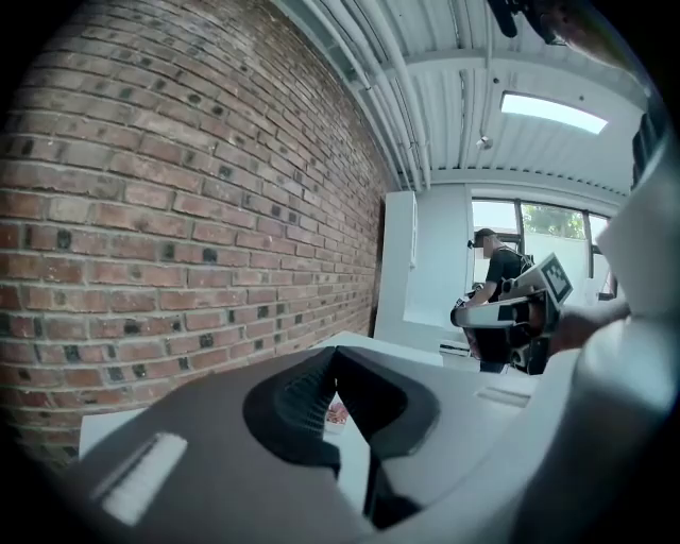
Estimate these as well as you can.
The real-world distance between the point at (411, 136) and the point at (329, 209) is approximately 155.0 cm.
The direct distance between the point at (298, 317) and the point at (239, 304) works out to 27.3 cm.
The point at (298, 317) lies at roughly 65.7 cm from the camera.
